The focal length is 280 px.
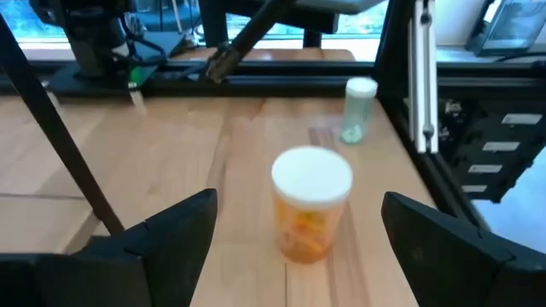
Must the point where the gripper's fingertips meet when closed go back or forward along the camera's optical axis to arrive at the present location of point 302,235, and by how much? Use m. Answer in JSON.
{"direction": "forward", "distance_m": 0.053}

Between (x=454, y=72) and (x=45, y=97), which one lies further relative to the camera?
(x=454, y=72)

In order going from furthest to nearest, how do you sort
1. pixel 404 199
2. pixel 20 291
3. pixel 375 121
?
pixel 375 121
pixel 404 199
pixel 20 291

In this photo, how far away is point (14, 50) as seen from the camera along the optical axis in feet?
0.350

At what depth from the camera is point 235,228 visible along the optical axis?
0.203 metres

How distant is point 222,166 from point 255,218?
0.068 meters

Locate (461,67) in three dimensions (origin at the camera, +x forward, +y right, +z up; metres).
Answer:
(0.374, 0.254, 0.121)

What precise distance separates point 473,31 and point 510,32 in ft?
0.998

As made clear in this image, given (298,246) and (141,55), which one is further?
(141,55)

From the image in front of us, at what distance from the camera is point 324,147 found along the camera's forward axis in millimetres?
277

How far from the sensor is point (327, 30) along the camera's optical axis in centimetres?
53.4

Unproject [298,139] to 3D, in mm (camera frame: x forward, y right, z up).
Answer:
(287, 24, 17)

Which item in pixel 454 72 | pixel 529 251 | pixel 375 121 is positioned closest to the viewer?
pixel 529 251

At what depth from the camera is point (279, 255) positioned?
0.187m

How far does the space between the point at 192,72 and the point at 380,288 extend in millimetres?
309

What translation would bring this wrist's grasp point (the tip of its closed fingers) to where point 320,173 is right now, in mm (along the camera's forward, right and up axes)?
(46, 15, 9)

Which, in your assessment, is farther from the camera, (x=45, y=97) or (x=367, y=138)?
(x=367, y=138)

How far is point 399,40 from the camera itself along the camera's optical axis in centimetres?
30.2

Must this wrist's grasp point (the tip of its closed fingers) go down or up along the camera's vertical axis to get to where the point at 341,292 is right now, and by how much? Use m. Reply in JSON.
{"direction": "down", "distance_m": 0.064}

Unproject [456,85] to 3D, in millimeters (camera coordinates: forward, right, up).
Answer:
(339, 225, 87)

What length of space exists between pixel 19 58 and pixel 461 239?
0.164 m

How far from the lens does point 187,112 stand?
328 millimetres

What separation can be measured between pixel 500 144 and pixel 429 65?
0.203 meters

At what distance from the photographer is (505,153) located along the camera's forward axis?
38.6 centimetres

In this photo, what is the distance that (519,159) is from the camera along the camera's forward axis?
0.392m

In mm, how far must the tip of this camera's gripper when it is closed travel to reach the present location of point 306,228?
53

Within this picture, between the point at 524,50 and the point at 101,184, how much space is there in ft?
12.147
